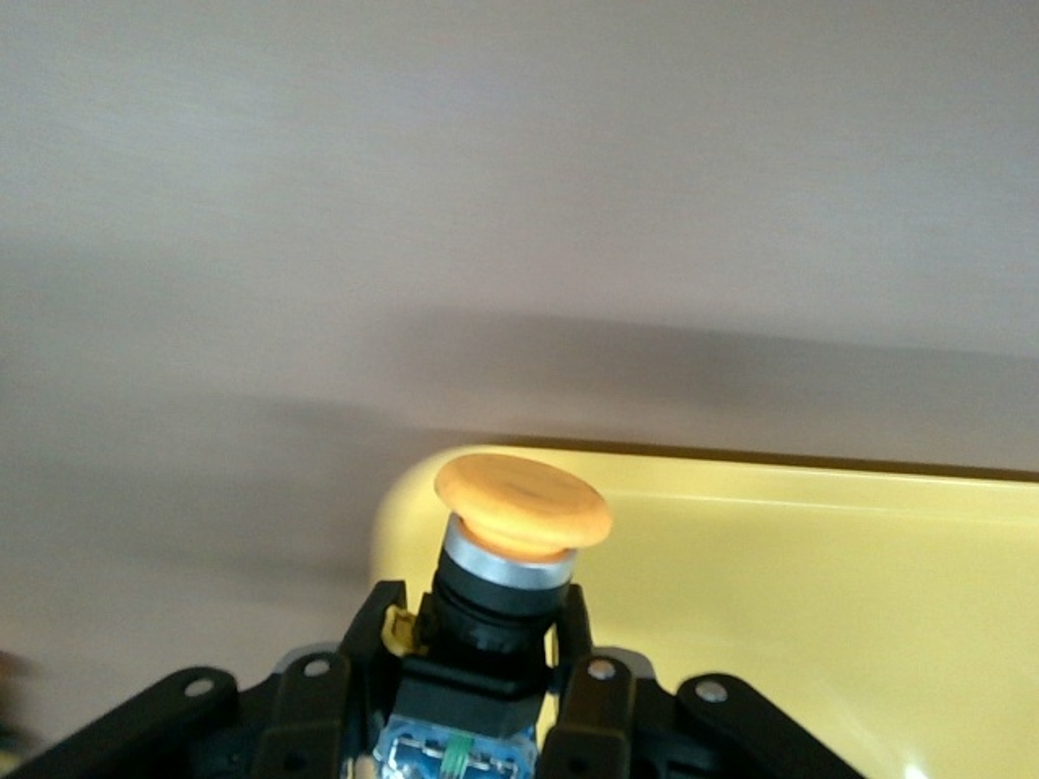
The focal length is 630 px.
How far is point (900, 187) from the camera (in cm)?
21.9
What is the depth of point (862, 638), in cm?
25.4
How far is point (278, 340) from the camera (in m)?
0.222
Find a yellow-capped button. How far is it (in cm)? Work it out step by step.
Location: (520, 508)
Edges: (435, 480), (606, 537)
Size in the image = sqrt((606 - 435)^2 + (537 - 480)^2) = 180 px
True size: about 3.9 cm
Depth = focal length * true size / size in the image = 630 * 3.9 / 180 = 13.7 cm
